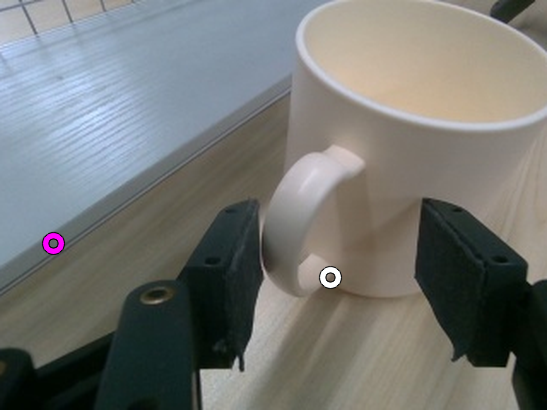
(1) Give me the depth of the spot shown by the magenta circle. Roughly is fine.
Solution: 156 mm
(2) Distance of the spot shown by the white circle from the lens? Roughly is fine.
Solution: 146 mm
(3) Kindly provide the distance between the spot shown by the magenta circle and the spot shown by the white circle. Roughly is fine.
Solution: 112 mm
